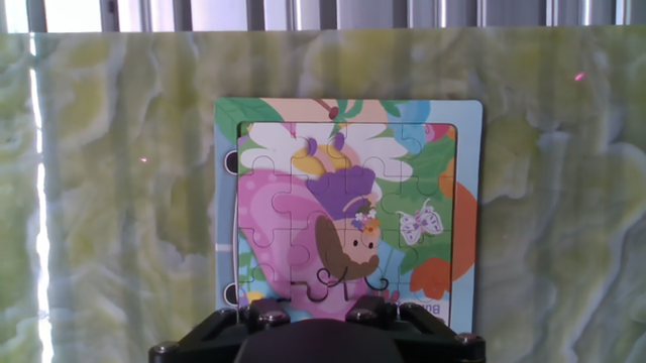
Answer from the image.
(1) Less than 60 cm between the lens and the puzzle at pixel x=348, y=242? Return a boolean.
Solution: true
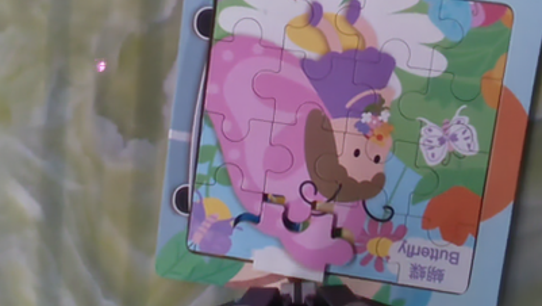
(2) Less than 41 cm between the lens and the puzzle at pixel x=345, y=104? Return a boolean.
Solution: true
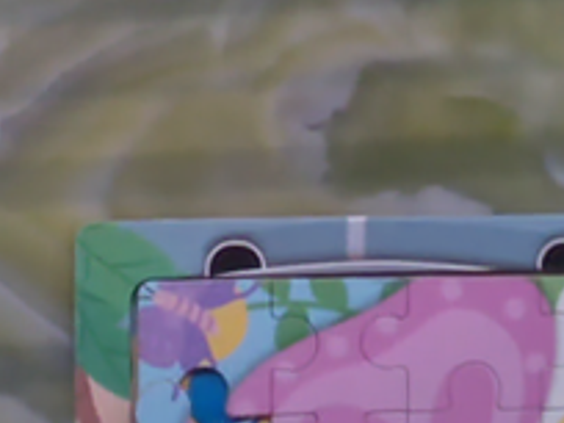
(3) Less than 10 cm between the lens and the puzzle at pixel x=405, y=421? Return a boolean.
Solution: false
